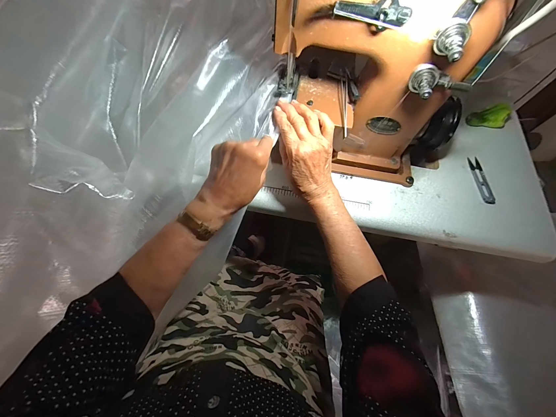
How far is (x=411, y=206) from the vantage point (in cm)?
42.8

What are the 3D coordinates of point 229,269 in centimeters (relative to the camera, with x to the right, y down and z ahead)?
(-13.5, 17.2, 66.3)

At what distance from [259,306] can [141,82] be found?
0.56 meters

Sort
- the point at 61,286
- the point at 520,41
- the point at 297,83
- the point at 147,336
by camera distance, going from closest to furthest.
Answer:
the point at 61,286 < the point at 147,336 < the point at 297,83 < the point at 520,41

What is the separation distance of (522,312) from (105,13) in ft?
3.24

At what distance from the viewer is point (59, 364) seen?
0.21 m

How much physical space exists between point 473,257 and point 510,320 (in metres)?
0.16

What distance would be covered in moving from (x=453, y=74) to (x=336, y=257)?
0.902 ft

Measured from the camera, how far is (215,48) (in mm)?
354

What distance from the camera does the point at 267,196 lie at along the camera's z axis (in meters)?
0.42

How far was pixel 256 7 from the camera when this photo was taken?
368 mm

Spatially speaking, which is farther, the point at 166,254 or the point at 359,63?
the point at 359,63

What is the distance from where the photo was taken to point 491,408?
481 millimetres

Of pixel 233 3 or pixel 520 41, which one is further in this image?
pixel 520 41

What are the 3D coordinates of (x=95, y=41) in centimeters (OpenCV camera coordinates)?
(-24.3, -22.3, 31.6)

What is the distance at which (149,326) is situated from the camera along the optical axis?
0.30 metres

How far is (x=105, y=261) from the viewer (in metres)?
0.30

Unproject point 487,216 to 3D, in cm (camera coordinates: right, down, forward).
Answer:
(38.1, 1.4, 43.0)

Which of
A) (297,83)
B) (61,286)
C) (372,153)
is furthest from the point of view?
(372,153)

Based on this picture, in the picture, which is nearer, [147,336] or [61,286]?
[61,286]

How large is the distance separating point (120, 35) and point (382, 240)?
123.9cm

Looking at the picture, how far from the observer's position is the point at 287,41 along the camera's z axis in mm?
298

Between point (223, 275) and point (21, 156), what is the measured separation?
0.48 m
